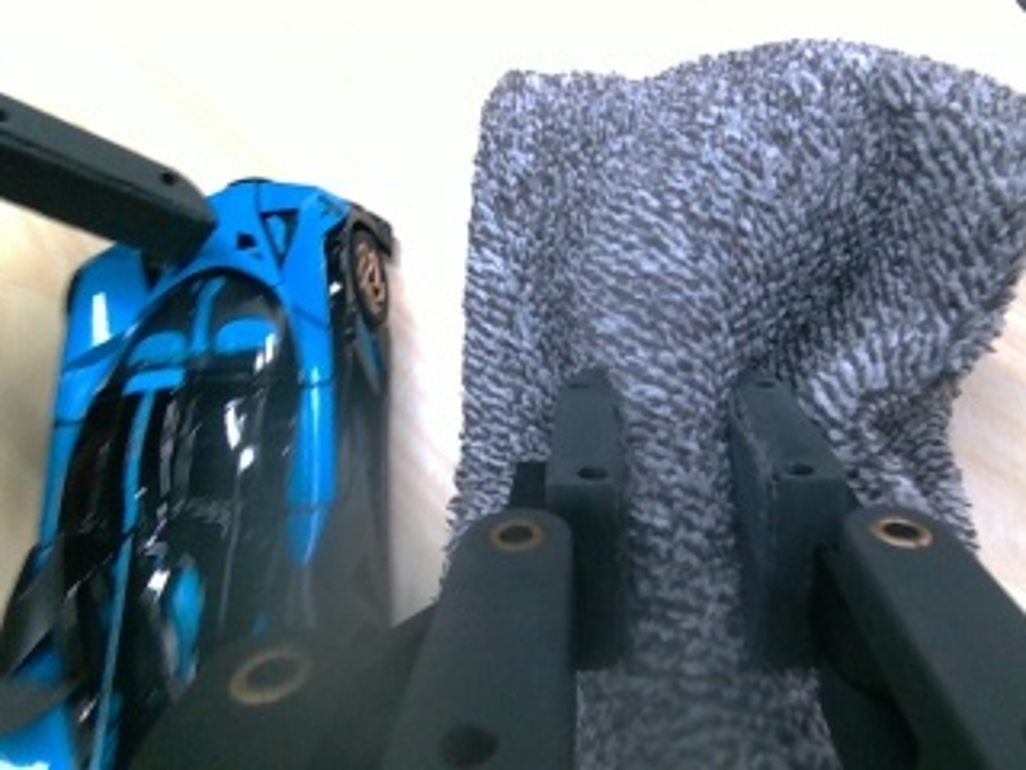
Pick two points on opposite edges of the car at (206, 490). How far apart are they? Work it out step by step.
Real span: about 6.9 cm
Edges: (52, 455), (387, 531)
Apparent span = sqrt((387 - 52)^2 + (531 - 455)^2) = 344 px
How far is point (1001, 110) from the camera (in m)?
0.094
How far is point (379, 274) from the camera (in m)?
0.164
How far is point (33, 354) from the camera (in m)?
0.177
